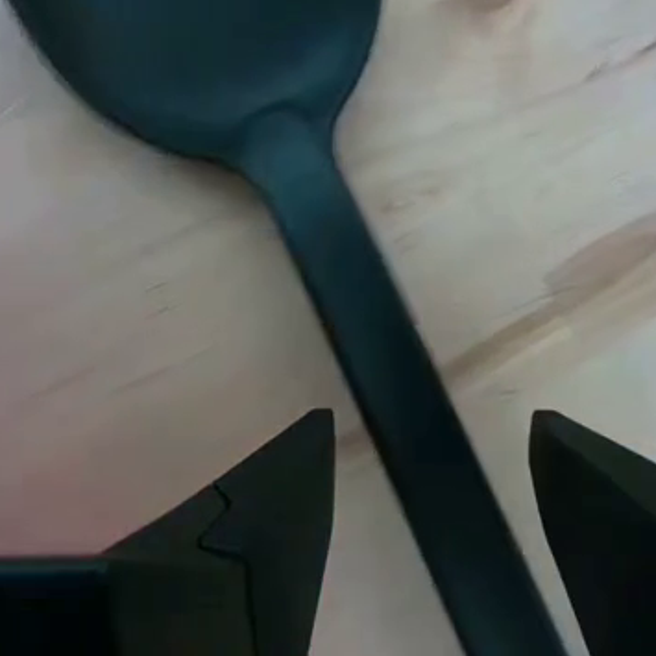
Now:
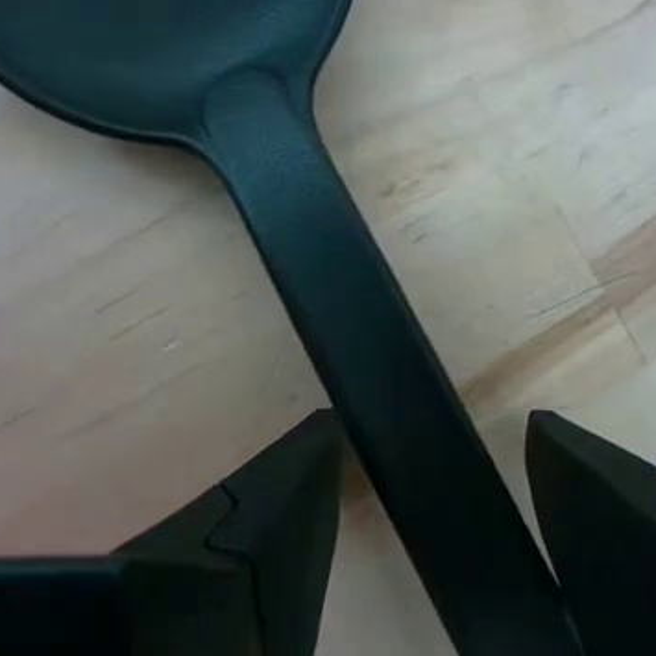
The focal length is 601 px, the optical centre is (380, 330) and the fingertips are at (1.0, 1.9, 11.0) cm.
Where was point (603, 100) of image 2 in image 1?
[559, 148]
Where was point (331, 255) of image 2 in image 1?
[348, 261]
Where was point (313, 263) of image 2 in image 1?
[333, 266]
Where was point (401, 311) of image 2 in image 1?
[406, 310]
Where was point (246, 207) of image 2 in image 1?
[281, 218]
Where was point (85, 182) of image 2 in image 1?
[143, 188]
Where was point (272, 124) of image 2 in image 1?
[300, 153]
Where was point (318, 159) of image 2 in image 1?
[337, 184]
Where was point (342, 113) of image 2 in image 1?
[352, 146]
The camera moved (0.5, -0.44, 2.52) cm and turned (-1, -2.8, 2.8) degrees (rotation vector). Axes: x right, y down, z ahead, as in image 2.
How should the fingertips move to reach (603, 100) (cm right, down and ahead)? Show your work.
In image 1: (559, 148)
Lens distortion: small
With the camera's turn undone = (559, 148) rotated by (1, 2.8, -2.8) degrees = (583, 124)
Shift in y = 124 − 100 = 24 px
Pixels from centre = 124 − 330 = -206 px
Depth = (focal length × move down − pixels from centre × move ahead) / shift = (601 × (-0.44) − (-206) × 2.52) / 24 = (-264.44 − (-519.12)) / 24 = 254.68 / 24 = 10.6 cm
Right of the camera = (x − centre x) × depth / focal length = (603 − 380) × 10.6 / 601 = 3.9 cm
Down from the camera = (y − centre y) × depth / focal length = (100 − 330) × 10.6 / 601 = -4.1 cm
From the fingertips = (right, down, depth) − fingertips = (3.9, -4.1, 10.6) − (1.0, 1.9, 11.0) = (2.9, -6.0, -0.4) cm
Between the fingers? no
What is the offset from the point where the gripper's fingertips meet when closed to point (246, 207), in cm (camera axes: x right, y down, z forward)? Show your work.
In image 1: (281, 218)
Lens distortion: small
With the camera's turn undone = (281, 218) rotated by (1, 2.8, -2.8) degrees = (305, 212)
Shift in x = 305 − 246 = 59 px
Pixels from centre = 305 − 380 = -75 px
Depth = (focal length × move right − pixels from centre × move ahead) / shift = (601 × 0.5 − (-75) × 2.52) / 59 = (300.5 − (-189)) / 59 = 489.5 / 59 = 8.3 cm
Right of the camera = (x − centre x) × depth / focal length = (246 − 380) × 8.3 / 601 = -1.9 cm
Down from the camera = (y − centre y) × depth / focal length = (207 − 330) × 8.3 / 601 = -1.7 cm
From the fingertips = (right, down, depth) − fingertips = (-1.9, -1.7, 8.3) − (1.0, 1.9, 11.0) = (-2.9, -3.6, -2.7) cm
Between the fingers? no
